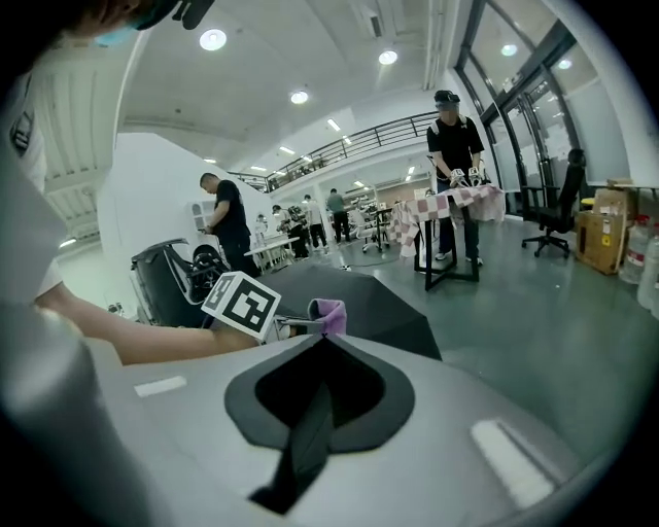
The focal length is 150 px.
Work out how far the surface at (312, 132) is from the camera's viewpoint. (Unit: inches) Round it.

approx. 227 inches

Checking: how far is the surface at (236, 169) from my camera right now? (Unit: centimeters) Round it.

approx. 689 centimeters

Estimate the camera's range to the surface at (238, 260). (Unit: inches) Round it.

approx. 55 inches

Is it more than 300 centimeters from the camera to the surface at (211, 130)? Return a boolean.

true

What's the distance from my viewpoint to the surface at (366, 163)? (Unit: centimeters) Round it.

approx. 467 centimeters

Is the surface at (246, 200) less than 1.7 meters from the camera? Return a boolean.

false

